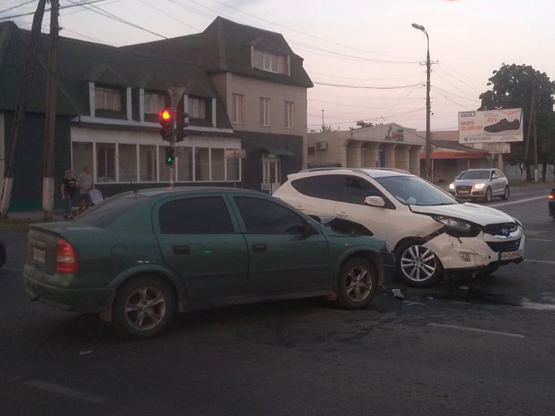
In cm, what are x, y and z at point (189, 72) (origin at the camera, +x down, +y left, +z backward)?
(-748, 487, -3711)

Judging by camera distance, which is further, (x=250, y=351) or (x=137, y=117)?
(x=137, y=117)

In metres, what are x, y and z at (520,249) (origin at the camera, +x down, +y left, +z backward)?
(0.64, -3.71, -10.20)

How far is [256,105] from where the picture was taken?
132ft

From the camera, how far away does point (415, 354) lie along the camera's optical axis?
6.42 m

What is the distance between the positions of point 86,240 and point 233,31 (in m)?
35.1

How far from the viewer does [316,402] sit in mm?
5136

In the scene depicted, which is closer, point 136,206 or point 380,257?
point 136,206

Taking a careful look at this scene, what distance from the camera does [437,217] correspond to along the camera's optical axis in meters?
9.96

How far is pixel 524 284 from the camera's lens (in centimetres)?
1042

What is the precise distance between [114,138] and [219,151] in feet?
26.2

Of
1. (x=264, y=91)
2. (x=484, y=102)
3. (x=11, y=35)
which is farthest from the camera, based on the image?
(x=484, y=102)

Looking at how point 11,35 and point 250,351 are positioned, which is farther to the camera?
point 11,35

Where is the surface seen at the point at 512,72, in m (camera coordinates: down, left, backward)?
(-14.75, -25.54, -72.60)

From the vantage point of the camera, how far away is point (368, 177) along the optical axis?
10.8 meters

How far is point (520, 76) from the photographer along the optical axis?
72152mm

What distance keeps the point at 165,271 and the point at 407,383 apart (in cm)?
271

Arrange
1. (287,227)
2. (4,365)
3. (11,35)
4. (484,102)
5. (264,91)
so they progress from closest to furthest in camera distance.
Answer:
1. (4,365)
2. (287,227)
3. (11,35)
4. (264,91)
5. (484,102)

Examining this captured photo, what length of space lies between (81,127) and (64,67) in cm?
304

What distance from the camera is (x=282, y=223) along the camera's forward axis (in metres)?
7.84

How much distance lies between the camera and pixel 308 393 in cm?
533

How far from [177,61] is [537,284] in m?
29.4

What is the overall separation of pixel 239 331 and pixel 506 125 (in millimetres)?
59134
